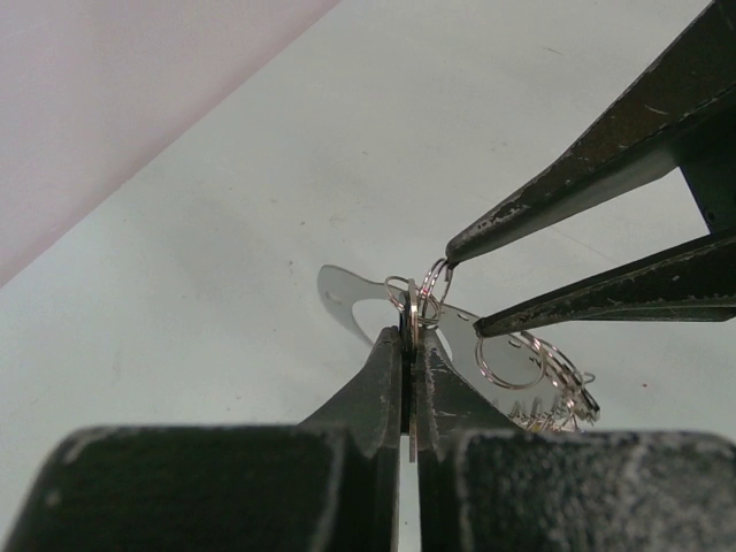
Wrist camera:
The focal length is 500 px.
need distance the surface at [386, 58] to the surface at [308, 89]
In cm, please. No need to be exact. The distance is about 10 centimetres.
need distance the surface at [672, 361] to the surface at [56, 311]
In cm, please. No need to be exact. The distance is about 62 centimetres.
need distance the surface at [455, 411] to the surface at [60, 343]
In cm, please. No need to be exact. The distance is about 58 centimetres.
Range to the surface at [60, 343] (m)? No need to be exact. 0.56 metres or so.
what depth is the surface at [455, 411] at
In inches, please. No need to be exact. It's 3 inches away.
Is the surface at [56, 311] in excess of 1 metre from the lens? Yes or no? No.
